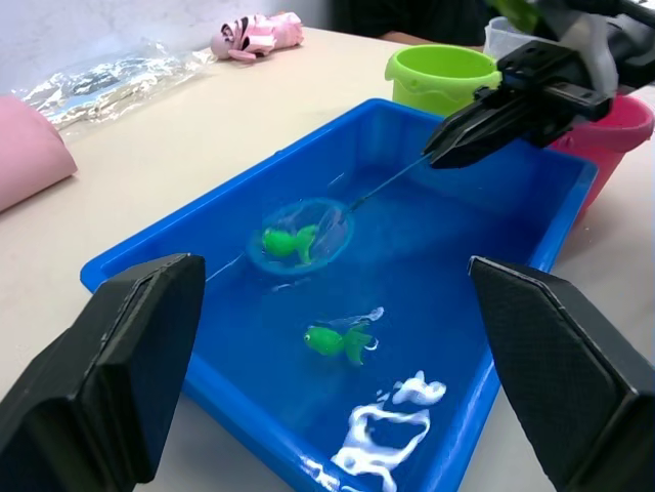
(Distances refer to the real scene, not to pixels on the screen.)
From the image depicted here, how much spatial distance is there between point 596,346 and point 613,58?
25.1 centimetres

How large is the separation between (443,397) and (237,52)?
0.61m

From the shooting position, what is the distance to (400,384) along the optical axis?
217mm

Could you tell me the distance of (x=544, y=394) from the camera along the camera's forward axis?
0.229 ft

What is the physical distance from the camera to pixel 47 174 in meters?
0.39

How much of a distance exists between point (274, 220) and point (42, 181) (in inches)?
10.29

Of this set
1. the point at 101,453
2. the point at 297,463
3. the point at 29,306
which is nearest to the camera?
the point at 101,453

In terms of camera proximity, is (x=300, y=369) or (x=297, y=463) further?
(x=300, y=369)

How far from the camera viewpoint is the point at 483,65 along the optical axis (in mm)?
394

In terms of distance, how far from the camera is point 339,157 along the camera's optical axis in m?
0.34

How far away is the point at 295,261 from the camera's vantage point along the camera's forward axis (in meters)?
0.28

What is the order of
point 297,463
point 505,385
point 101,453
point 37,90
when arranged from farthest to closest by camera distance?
point 37,90
point 297,463
point 505,385
point 101,453

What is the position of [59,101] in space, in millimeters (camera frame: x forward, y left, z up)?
(533, 350, 192)

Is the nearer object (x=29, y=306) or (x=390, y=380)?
(x=390, y=380)

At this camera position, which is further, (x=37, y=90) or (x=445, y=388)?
(x=37, y=90)

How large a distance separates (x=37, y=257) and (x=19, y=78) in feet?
1.34

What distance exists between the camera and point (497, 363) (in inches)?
3.44

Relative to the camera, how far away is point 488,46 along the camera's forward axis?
1.297 ft

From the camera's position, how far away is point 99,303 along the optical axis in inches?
2.64

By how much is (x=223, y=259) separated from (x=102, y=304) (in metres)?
0.21

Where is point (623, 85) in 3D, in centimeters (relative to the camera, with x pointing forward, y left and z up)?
(25.0, -19.2, 10.2)

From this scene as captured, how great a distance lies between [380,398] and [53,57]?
0.68 metres

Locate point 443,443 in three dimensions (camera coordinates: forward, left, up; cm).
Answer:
(14.3, -4.4, -7.1)
